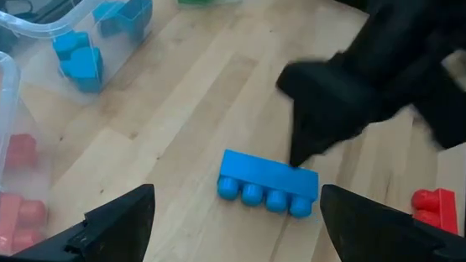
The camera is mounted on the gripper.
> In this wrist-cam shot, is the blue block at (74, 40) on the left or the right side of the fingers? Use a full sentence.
The lateral correction needed for the blue block at (74, 40) is to the left.
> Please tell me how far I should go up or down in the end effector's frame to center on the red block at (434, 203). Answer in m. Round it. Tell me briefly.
It's 0.13 metres down.
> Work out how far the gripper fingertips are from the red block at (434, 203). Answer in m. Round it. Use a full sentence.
The red block at (434, 203) is located 0.39 metres from the end effector's fingertips.
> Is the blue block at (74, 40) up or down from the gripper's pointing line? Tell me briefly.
The gripper should go up.
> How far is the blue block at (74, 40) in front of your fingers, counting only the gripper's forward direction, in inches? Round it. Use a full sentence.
The fingertips would come level with the blue block at (74, 40) after a forward move of 11 inches.
